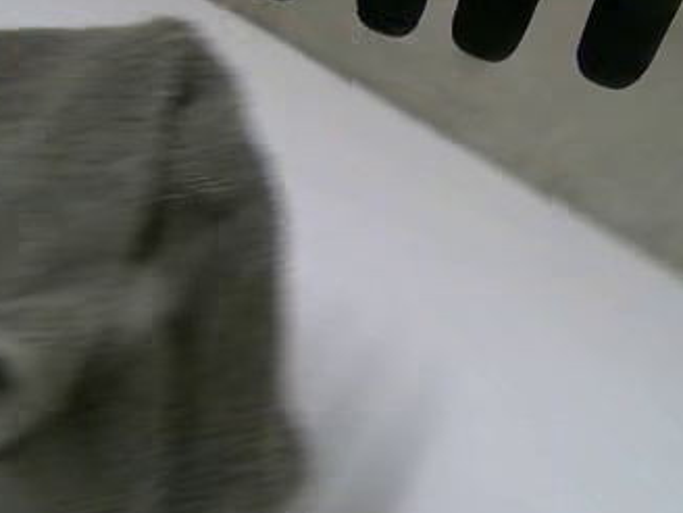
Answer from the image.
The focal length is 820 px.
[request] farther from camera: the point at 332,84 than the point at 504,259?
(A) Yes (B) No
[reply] (A)
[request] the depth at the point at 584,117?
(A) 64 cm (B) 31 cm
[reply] (A)
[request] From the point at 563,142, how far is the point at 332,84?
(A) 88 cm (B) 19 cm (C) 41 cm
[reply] (B)
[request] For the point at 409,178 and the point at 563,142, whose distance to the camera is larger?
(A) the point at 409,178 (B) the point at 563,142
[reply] (B)
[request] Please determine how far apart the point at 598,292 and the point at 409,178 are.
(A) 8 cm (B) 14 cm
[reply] (B)
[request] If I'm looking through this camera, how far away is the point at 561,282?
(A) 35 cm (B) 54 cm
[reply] (B)
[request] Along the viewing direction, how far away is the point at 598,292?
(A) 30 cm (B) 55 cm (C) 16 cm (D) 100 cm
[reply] (B)
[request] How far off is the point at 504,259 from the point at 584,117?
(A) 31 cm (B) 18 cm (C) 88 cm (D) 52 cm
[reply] (B)
